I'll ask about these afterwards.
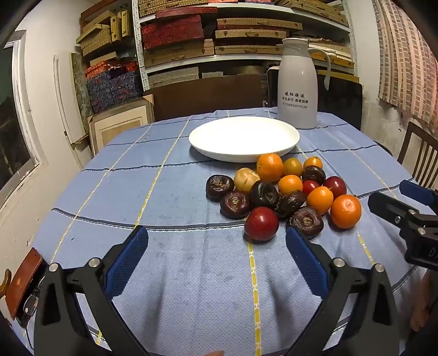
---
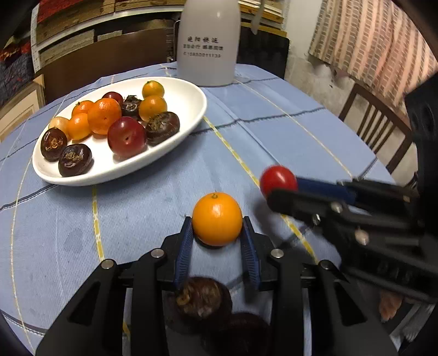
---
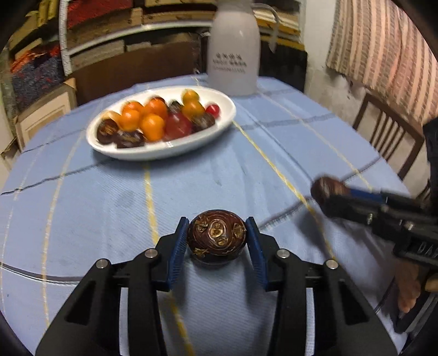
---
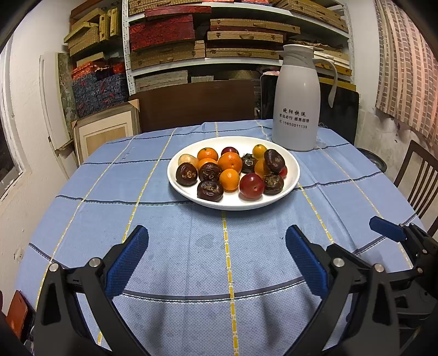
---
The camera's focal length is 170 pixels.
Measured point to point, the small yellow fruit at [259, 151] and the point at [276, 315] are 30.8 cm apart.
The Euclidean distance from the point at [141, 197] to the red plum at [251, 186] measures 20.8 cm.
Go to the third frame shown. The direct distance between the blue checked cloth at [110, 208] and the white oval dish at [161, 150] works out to 8.8 cm.
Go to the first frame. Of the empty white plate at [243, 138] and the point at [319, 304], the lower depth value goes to the point at [319, 304].
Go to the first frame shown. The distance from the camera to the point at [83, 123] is 108.2 cm.
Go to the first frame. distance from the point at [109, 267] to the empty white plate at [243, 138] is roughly 39.9 cm
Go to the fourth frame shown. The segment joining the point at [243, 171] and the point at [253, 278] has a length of 20.8 cm.
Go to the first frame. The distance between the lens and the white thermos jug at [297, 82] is 39.1 cm.
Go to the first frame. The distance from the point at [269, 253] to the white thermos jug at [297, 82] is 46.6 cm.
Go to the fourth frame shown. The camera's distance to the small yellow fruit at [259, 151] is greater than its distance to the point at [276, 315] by 22.4 cm.
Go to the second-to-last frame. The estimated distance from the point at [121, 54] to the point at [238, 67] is 91.1 cm.
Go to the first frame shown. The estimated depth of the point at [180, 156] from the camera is 37.9 cm.
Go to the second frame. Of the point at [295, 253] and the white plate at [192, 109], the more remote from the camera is the white plate at [192, 109].
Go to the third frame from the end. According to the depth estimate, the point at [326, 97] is 107.3 cm from the camera.
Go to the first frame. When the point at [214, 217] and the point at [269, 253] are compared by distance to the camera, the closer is the point at [269, 253].
